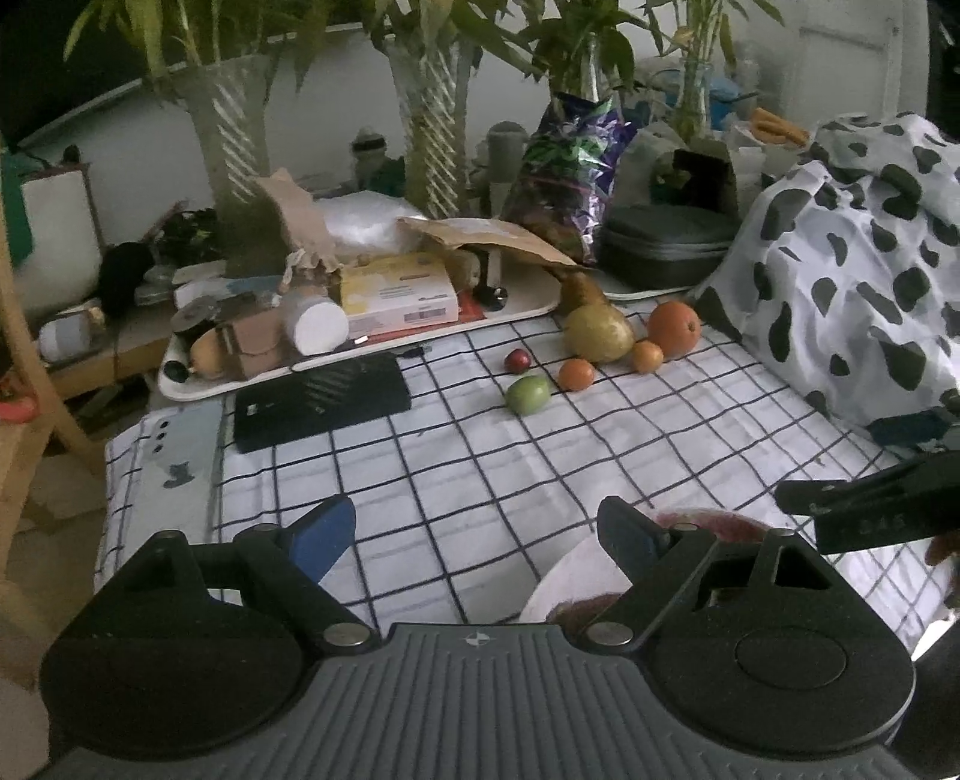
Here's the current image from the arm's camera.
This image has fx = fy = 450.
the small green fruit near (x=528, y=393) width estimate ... 0.034 m
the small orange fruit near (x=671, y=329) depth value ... 0.369 m
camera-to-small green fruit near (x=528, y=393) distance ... 0.328 m
